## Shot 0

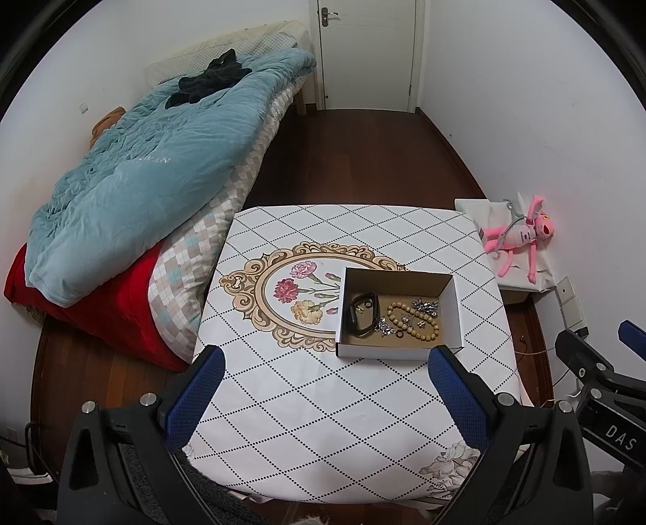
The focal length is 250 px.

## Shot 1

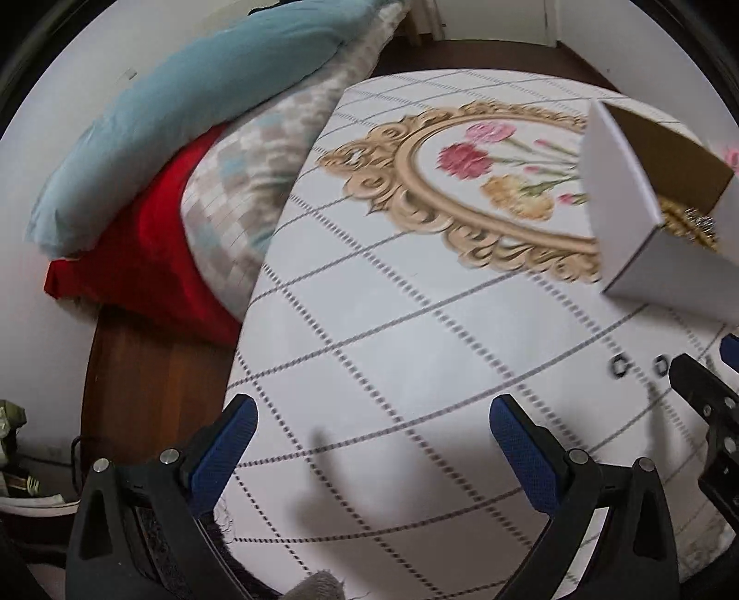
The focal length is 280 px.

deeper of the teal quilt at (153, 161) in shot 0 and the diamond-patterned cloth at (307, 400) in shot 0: the teal quilt
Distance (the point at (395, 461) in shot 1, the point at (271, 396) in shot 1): 3.5 inches
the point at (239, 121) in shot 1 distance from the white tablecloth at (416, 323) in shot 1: 13.6 inches
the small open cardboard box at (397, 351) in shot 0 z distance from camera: 12.4 inches
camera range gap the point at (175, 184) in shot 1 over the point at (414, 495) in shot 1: 4.3 inches
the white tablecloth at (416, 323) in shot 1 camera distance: 6.3 inches
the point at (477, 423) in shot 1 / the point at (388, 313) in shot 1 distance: 3.2 inches
